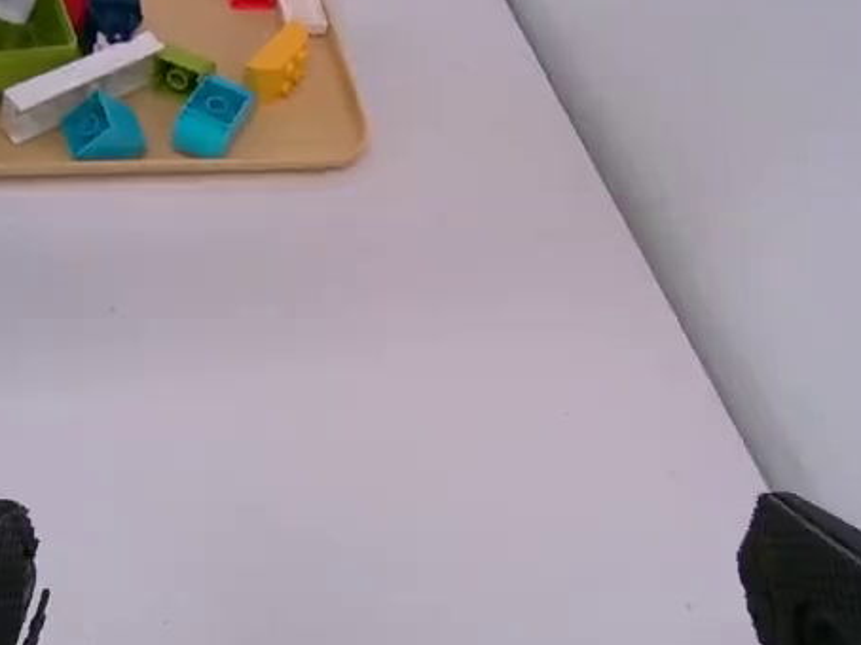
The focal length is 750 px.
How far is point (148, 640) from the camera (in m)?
0.307
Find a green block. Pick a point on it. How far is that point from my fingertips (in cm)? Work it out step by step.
Where the fingertips would meet: at (394, 539), depth ≈ 9.5 cm
Green block: at (183, 69), depth ≈ 46.4 cm
Forward = object depth − fingertip depth = 46.4 − 9.5 = 36.9 cm
Right of the fingertips ≈ -13.0 cm
Down from the fingertips ≈ -15.8 cm
Total distance = √(forward² + right² + down²) = √(36.9² + (-13.0)² + (-15.8)²) = 42.2 cm
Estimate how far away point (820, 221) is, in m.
0.420
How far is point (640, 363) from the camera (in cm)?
46.2
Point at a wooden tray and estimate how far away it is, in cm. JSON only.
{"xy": [313, 129], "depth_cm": 49.9}
